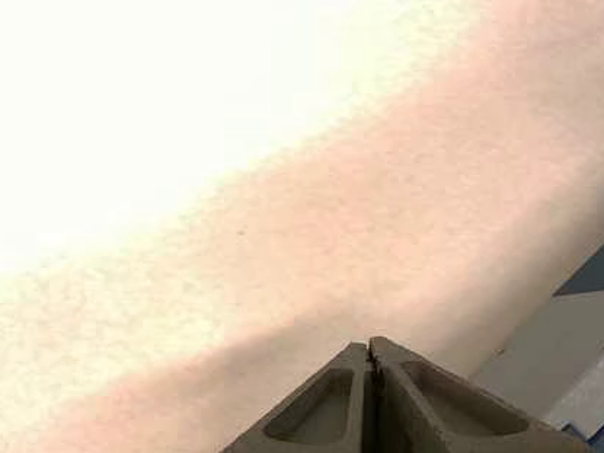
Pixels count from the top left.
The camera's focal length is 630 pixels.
**Tell me how far into the scene the point at 418,171 sits, measured from the camera.
1. 8.5 in 2. 4.2 in**
1. 8.5 in

**please estimate depth for the point at 48,44
1. 8.9 in 2. 15.1 in**
1. 8.9 in

**How far does the camera sit from the point at 178,289?
1. 8.3 in 2. 12.7 in 3. 5.4 in**
1. 8.3 in

**distance camera the point at 312,337
1. 17.1 in 2. 8.2 in 3. 3.9 in 4. 35.7 in**
2. 8.2 in

**The point at 593,105 — depth?
1. 8.6 in 2. 16.8 in**
1. 8.6 in

**What distance separates the point at 345,38 from the camera?
1. 15.1 in 2. 5.2 in 3. 8.8 in 4. 3.0 in**
3. 8.8 in

**Depth of the point at 582,38 from the viewer?
1. 8.7 in 2. 6.2 in**
1. 8.7 in

